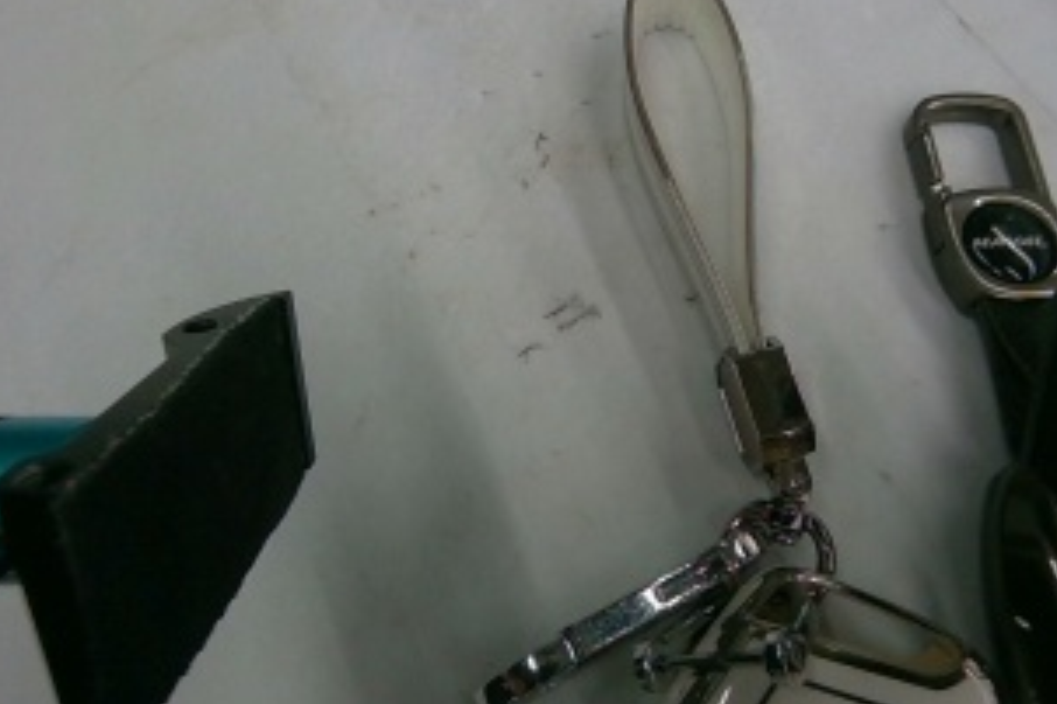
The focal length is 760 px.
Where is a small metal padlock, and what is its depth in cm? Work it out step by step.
Pixel: (995, 229)
Endpoints: (924, 211), (1043, 184)
Size in pixels = sqrt((1043 - 924)^2 + (211 - 184)^2) = 122 px
Actual size ≈ 2.2 cm
Depth = focal length * actual size / size in pixels = 760 * 2.2 / 122 = 13.7 cm
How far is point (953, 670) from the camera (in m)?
0.10
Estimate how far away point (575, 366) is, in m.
0.13
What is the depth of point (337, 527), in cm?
11.6
